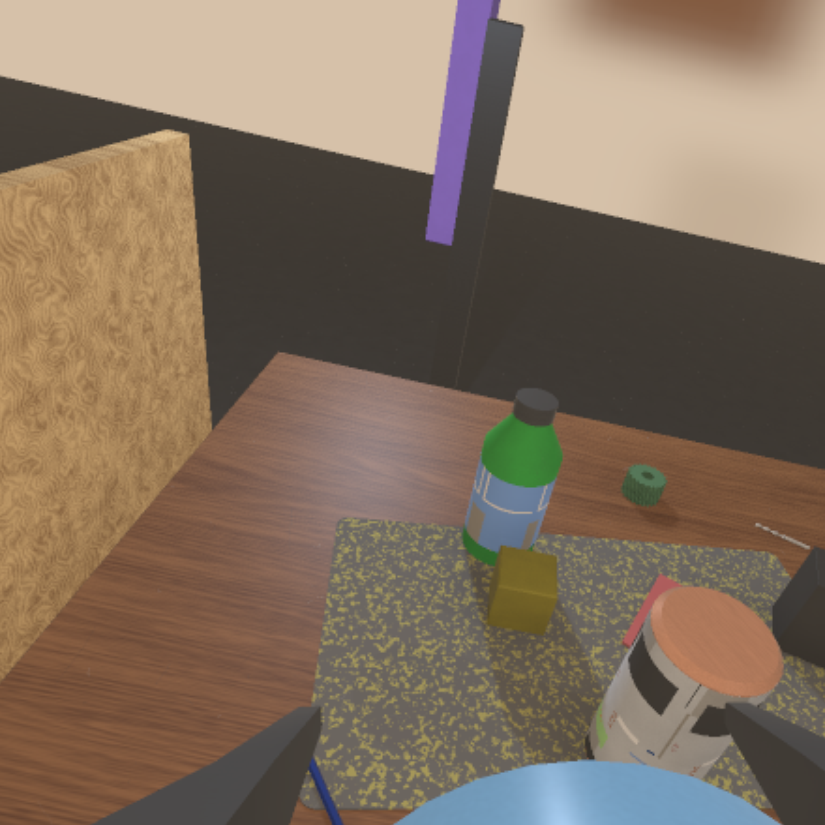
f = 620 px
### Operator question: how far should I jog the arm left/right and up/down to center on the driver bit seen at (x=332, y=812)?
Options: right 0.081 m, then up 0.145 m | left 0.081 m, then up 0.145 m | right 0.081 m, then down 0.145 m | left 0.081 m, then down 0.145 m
left 0.081 m, then down 0.145 m

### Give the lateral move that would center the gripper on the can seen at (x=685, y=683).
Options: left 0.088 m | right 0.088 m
right 0.088 m

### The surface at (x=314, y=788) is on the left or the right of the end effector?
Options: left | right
left

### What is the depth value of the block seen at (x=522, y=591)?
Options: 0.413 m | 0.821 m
0.413 m

